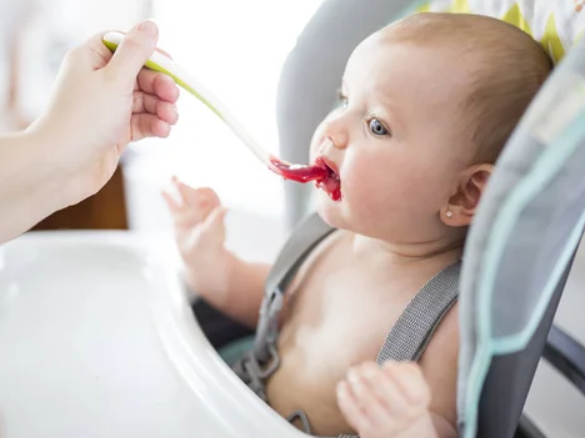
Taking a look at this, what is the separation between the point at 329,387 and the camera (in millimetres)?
624

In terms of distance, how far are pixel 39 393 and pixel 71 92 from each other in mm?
247

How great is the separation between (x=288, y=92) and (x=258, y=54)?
323mm

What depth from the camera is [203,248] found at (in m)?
0.75

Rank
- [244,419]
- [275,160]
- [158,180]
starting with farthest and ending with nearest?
[158,180] > [275,160] > [244,419]

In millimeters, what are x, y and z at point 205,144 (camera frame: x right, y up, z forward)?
(-128, 111, 1141)

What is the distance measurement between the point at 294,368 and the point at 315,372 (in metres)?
0.03

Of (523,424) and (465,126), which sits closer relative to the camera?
(465,126)

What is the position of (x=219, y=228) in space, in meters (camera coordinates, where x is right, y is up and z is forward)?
(-0.07, -0.01, 0.75)

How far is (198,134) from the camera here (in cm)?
114

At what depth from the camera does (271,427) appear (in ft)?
1.76

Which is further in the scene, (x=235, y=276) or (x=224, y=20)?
(x=224, y=20)

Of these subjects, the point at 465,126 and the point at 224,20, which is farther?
the point at 224,20

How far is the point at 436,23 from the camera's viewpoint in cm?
59

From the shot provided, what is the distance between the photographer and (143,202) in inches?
56.5

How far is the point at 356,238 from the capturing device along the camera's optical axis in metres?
0.71

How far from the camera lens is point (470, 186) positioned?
59 cm

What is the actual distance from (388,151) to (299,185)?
0.19m

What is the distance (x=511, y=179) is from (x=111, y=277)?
0.46 meters

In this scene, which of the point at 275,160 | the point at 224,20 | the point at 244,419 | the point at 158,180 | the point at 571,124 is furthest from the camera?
the point at 158,180

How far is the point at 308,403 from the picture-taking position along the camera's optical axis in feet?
2.08

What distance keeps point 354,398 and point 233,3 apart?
0.71 metres

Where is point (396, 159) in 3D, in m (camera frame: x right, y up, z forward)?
(0.08, 0.05, 0.59)
